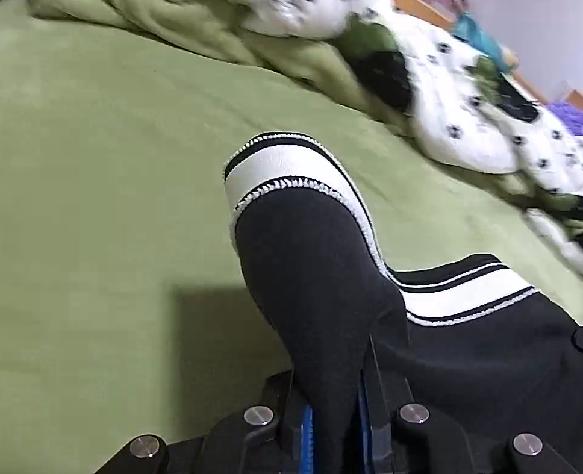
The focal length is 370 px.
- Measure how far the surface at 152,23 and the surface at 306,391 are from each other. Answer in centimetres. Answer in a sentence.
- The direct distance between the surface at 152,23 and the surface at 306,391 works out to 60.8 centimetres.
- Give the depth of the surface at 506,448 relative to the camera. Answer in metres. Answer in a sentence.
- The surface at 506,448 is at a depth of 0.060 metres.
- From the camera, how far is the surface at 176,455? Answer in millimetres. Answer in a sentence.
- In this image, the depth of the surface at 176,455 is roughly 70 millimetres.
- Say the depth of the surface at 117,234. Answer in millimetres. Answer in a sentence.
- The surface at 117,234 has a depth from the camera of 256 millimetres.
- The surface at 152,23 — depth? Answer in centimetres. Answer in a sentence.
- The surface at 152,23 appears at a camera distance of 50.0 centimetres.
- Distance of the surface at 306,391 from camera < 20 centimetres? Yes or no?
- yes
